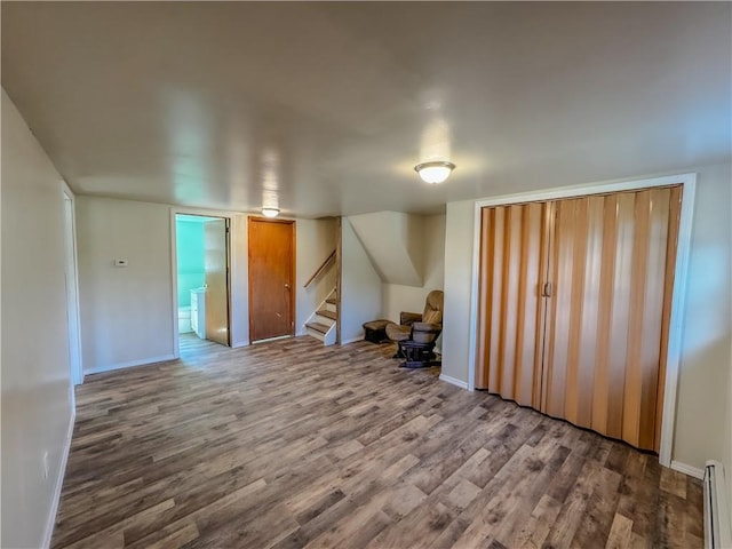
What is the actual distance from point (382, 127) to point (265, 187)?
1.82 meters

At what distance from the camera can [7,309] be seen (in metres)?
1.27

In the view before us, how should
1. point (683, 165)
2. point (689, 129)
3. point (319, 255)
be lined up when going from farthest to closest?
point (319, 255)
point (683, 165)
point (689, 129)

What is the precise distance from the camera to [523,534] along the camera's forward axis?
1789 millimetres

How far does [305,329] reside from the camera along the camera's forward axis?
5.98m

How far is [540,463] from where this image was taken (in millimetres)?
2402

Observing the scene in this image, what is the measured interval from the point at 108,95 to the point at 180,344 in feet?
15.5

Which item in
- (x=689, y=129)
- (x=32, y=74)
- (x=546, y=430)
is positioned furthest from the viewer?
(x=546, y=430)

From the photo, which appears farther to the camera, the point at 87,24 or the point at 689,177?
the point at 689,177

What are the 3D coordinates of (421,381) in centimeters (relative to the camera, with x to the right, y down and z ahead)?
(68, 132, 395)

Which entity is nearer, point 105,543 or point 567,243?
point 105,543

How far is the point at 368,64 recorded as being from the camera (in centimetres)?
109

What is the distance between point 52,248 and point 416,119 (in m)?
2.54

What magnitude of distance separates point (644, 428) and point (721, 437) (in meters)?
0.43

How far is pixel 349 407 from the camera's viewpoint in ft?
10.6

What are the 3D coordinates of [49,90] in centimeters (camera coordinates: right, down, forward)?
(-130, -76, 132)

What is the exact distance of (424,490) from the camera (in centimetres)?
211

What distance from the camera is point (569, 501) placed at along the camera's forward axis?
6.67 ft

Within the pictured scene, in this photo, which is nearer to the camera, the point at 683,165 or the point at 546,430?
the point at 683,165

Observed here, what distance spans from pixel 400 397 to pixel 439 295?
1.85 m

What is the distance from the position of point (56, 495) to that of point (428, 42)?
3.05m

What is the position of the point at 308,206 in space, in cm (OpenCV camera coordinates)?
(-78, -92, 434)

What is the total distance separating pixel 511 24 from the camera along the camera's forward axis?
906 millimetres
